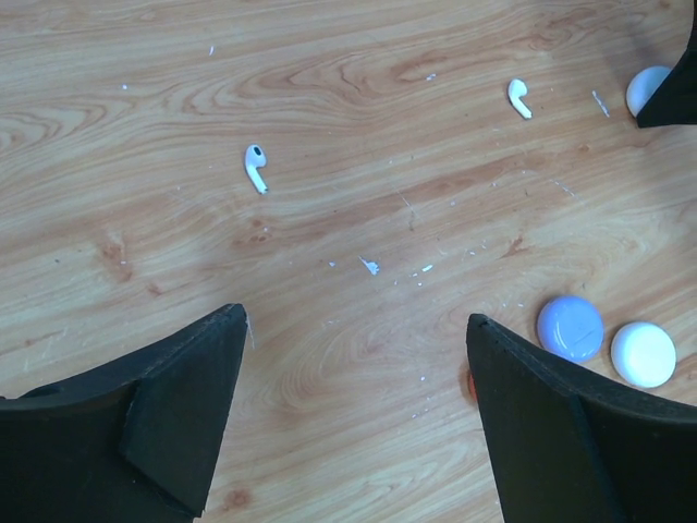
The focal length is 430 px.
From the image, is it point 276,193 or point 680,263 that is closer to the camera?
point 276,193

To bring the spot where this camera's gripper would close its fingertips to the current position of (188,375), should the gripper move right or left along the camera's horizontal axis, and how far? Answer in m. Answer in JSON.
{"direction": "left", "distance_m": 0.039}

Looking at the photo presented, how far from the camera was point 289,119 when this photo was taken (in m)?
0.306

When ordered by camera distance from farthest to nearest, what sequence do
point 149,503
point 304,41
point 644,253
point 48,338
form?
point 644,253, point 304,41, point 48,338, point 149,503

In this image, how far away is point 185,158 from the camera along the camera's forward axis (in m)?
0.287

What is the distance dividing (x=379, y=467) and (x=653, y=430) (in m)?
0.260

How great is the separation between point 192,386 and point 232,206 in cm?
20.3

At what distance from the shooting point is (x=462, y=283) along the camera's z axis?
0.316 meters

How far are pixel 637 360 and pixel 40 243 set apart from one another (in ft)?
1.378

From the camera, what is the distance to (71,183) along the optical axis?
27.0 centimetres

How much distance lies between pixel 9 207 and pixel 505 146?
35.0cm

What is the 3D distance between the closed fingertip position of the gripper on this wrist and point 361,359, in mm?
151

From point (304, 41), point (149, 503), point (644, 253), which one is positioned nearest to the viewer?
point (149, 503)

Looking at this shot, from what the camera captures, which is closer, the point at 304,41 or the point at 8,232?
the point at 8,232

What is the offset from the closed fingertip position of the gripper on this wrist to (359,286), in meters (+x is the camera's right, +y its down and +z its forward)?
(0.004, -0.004, 0.151)

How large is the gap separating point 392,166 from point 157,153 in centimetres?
16.4

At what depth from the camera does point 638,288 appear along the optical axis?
34.8cm

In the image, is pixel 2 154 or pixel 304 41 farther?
pixel 304 41

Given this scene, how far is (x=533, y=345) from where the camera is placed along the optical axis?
0.109 m

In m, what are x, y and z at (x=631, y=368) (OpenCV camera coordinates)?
(0.208, 0.078, 0.316)

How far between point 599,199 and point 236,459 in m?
0.341

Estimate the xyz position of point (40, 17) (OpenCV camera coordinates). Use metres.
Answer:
(-0.209, -0.164, 0.280)

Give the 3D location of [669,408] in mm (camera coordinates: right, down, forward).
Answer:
(52, 24, 70)

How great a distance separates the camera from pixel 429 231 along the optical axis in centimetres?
31.6

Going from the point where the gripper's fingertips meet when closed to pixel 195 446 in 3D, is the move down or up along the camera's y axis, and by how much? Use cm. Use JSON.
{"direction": "down", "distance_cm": 2.7}

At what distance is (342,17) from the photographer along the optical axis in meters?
0.326

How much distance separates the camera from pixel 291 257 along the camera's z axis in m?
0.293
